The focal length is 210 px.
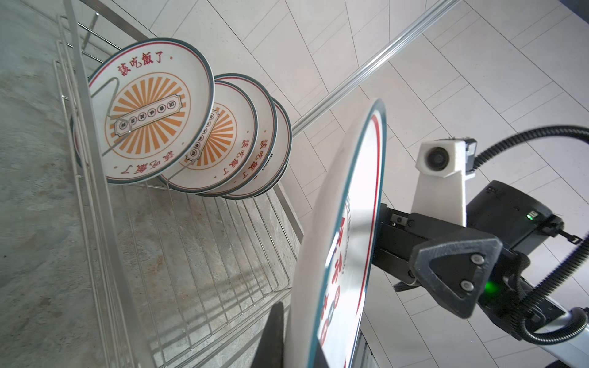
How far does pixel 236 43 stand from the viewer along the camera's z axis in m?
0.515

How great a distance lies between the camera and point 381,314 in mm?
687

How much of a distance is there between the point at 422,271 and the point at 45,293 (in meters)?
0.307

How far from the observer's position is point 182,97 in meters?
0.248

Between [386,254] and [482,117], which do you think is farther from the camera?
[482,117]

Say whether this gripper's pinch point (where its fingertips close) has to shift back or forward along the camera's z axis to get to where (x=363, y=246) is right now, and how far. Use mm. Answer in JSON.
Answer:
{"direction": "forward", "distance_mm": 109}

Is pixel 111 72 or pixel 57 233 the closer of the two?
pixel 57 233

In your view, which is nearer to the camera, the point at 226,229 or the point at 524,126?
the point at 226,229

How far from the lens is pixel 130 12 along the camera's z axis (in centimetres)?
38.7

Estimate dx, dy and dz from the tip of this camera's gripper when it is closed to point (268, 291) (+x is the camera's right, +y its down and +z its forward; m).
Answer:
(-0.031, 0.128, 0.318)

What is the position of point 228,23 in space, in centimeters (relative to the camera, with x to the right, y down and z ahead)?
(-13.0, -37.2, 47.2)

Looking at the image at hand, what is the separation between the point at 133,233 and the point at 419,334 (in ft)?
2.631

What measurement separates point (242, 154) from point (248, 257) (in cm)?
20.4

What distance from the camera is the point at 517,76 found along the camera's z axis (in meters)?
0.593

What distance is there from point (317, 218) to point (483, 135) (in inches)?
32.18

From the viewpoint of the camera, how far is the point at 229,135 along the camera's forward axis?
1.069 ft

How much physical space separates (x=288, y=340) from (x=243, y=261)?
35.0 centimetres

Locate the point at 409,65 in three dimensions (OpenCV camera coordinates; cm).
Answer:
(43.9, -43.1, 72.3)

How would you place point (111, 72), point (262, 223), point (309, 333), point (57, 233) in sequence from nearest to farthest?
point (309, 333)
point (57, 233)
point (111, 72)
point (262, 223)

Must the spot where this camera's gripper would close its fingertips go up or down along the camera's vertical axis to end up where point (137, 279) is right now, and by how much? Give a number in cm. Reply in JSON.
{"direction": "down", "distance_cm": 3.8}

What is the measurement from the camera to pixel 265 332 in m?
0.073

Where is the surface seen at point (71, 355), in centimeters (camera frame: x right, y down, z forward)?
(-17.5, 12.2, 16.6)

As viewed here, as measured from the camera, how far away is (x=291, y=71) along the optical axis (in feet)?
2.153

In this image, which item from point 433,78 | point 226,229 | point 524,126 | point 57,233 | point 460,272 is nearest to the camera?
point 460,272

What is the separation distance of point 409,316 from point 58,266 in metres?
0.819

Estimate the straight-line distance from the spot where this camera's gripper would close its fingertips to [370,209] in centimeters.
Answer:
14.0

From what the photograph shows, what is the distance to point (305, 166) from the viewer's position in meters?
0.865
